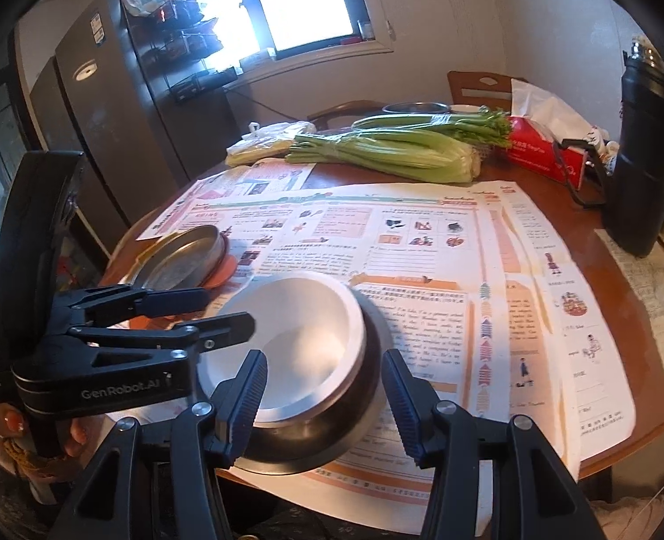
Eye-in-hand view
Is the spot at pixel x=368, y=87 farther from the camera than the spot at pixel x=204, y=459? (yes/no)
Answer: Yes.
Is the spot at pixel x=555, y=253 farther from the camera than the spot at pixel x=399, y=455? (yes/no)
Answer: Yes.
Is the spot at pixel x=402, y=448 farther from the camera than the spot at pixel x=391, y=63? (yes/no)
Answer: No.
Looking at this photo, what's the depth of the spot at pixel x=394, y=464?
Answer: 13cm.
